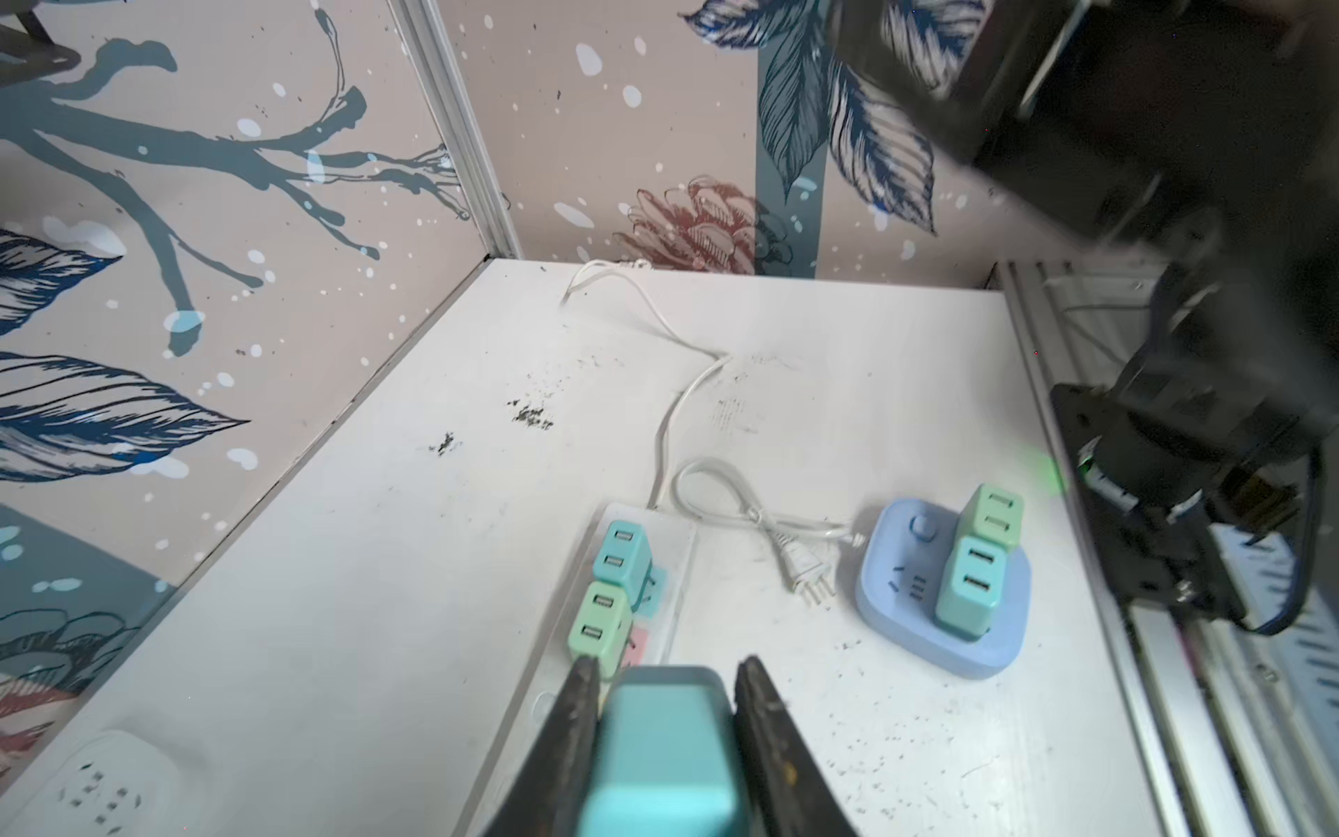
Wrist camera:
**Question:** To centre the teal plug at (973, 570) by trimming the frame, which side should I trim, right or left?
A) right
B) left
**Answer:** B

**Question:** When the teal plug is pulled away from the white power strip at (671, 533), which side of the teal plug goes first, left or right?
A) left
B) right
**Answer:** B

